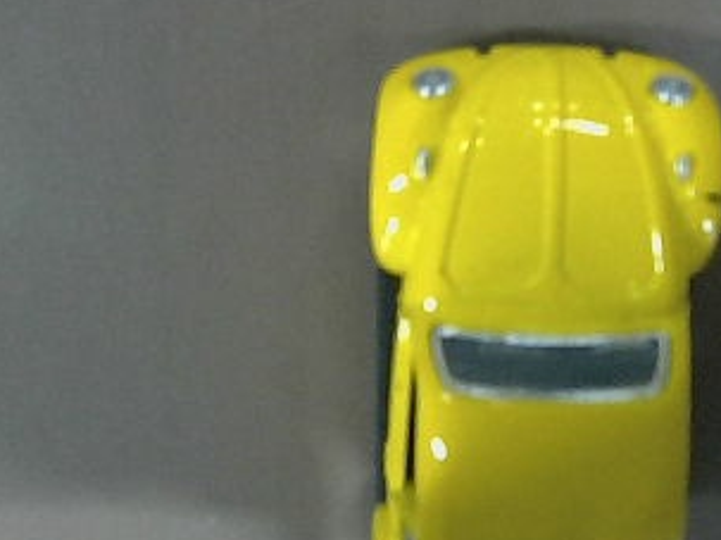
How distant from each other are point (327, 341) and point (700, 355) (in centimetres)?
5.9

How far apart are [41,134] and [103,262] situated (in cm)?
2.1

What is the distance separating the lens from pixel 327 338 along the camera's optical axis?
174 mm

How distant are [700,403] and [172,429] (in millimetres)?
85

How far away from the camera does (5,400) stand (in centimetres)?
18.0

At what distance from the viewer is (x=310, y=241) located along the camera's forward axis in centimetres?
17.0

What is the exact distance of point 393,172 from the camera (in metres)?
0.143

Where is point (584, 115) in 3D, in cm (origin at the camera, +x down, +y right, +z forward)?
(-2.0, 2.8, 13.7)

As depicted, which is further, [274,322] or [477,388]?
[274,322]

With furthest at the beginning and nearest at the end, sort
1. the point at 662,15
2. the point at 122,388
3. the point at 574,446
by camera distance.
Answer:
the point at 122,388
the point at 662,15
the point at 574,446

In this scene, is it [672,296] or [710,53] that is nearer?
[672,296]

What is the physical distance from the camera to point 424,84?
14.3 cm

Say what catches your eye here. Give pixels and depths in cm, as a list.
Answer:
- yellow beetle car [536,374]: 13.5 cm

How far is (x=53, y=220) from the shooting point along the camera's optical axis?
0.563ft

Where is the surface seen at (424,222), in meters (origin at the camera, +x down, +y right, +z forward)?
(-0.006, 0.008, 0.140)

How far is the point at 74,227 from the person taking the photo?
172 millimetres

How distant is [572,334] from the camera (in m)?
0.135
